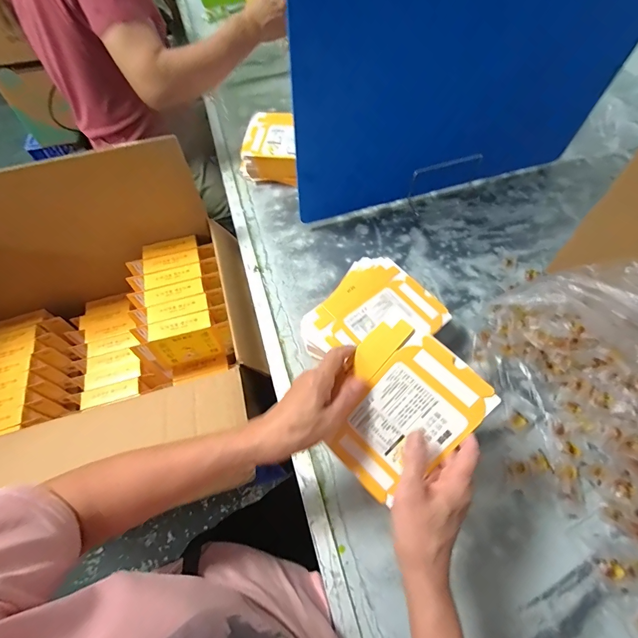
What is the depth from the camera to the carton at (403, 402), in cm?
37.6
